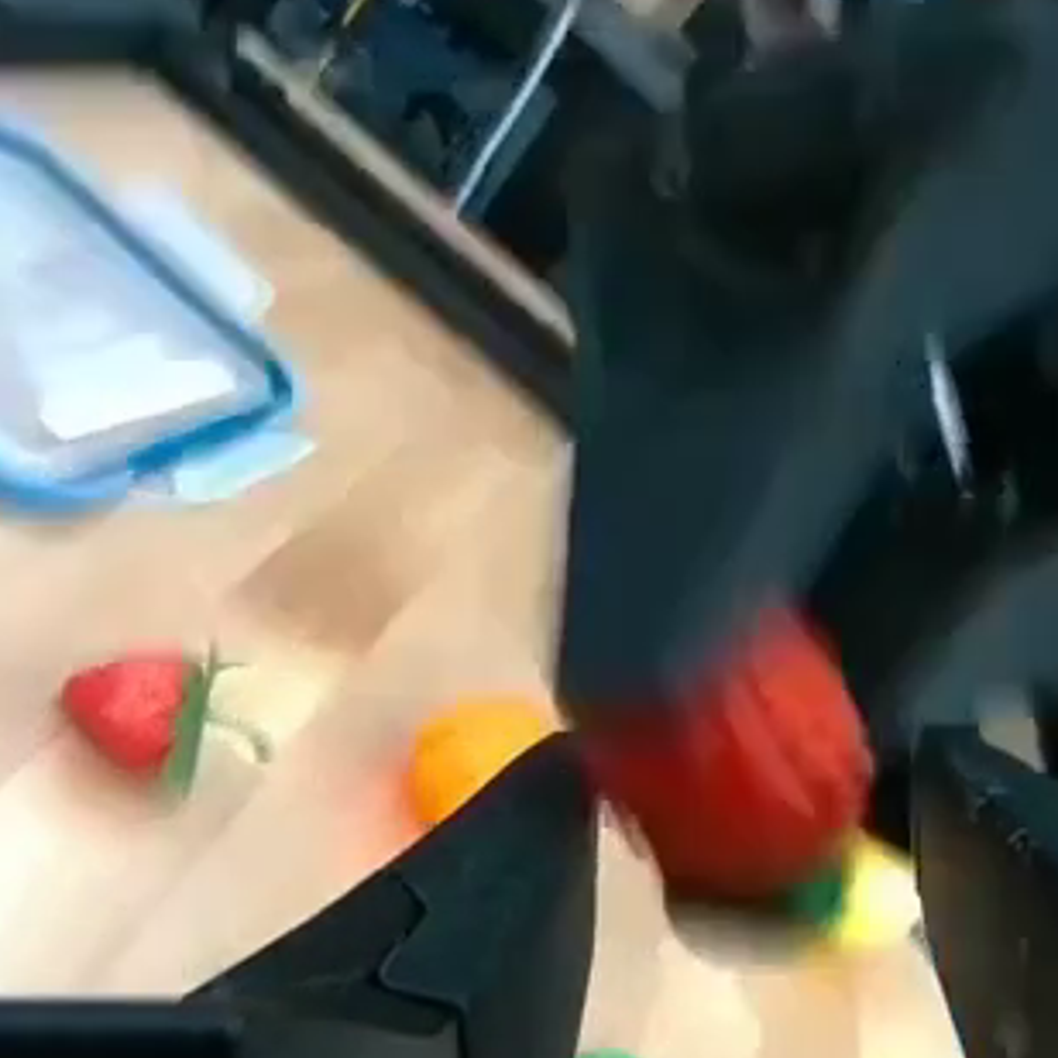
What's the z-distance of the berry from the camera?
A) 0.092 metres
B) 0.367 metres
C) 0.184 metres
A)
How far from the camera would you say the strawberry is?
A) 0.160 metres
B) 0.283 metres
B)
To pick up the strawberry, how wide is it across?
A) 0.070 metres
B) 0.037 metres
B)
